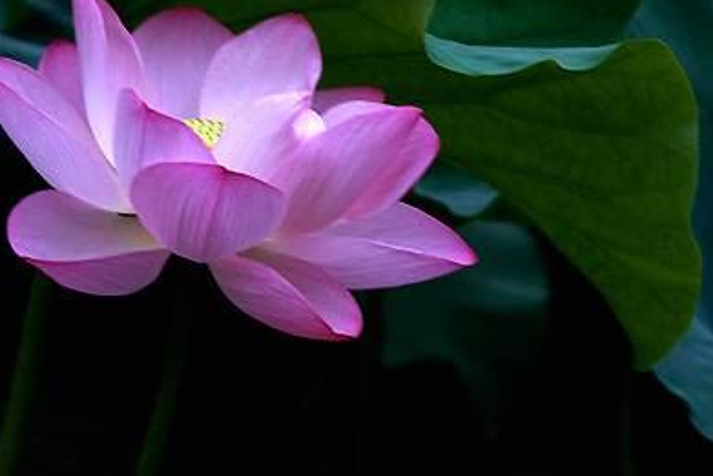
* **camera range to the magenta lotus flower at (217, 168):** 888 mm
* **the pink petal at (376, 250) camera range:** 935 mm
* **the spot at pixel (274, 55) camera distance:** 966 mm
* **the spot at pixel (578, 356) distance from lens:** 1467 mm
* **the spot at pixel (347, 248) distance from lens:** 937 mm
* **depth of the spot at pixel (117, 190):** 936 mm
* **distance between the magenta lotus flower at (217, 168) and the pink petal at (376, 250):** 83 mm
